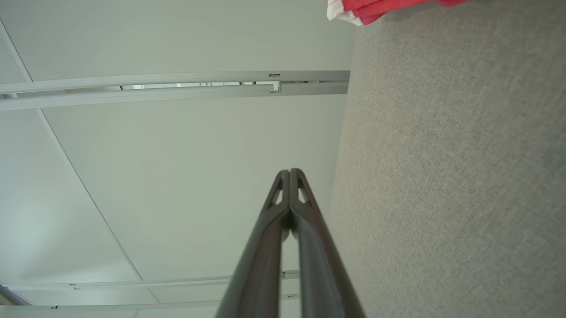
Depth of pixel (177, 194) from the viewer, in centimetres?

86.3 centimetres

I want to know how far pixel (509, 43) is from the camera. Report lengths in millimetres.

108 millimetres

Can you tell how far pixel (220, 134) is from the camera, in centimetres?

75.4 centimetres

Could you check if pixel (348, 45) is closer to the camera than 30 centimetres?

nope

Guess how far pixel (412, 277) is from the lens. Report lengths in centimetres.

19.8 centimetres

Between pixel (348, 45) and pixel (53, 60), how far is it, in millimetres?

873 millimetres

